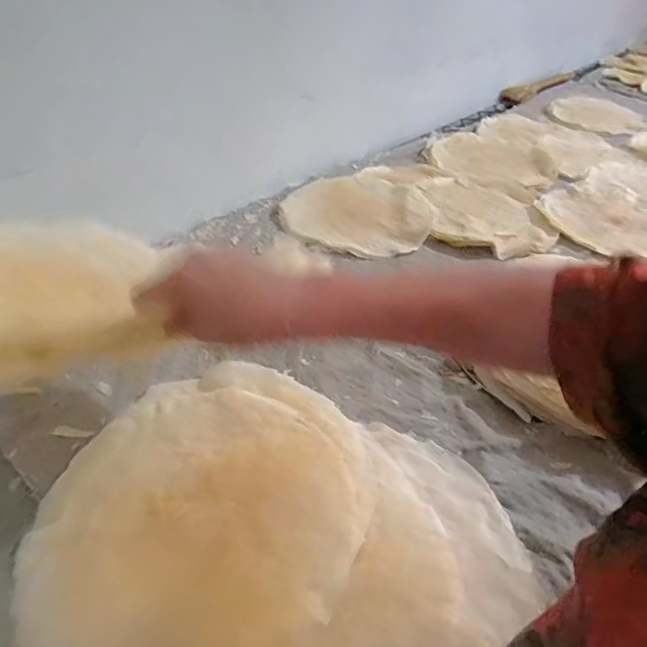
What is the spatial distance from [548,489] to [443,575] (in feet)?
0.668

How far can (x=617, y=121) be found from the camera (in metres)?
1.603

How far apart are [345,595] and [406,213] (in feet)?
2.886

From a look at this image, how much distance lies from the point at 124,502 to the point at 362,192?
94.4 cm

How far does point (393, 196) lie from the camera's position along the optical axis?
122.9 cm

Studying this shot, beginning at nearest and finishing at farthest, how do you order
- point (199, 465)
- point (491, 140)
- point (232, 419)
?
point (199, 465), point (232, 419), point (491, 140)

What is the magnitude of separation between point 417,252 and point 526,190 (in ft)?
1.529

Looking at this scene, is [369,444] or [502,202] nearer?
[369,444]

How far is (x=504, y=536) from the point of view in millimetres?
585

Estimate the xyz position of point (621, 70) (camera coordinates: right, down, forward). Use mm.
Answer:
(1266, -1076, 1975)

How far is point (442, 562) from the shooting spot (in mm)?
558

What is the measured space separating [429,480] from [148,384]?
447mm

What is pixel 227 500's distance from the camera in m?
0.594

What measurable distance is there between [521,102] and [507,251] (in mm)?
1051

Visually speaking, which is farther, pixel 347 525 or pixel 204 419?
pixel 204 419

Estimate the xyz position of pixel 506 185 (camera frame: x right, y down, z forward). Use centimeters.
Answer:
(51.9, -39.0, 133.1)

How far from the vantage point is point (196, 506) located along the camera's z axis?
1.922ft

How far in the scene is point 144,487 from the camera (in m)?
0.609

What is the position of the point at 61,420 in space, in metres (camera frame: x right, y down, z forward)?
(-0.379, 0.140, 0.695)

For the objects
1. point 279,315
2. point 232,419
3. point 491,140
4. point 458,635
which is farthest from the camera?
point 491,140

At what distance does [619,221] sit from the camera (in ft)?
3.952

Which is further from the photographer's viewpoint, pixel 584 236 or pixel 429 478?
pixel 584 236

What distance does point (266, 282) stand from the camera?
34.8 cm
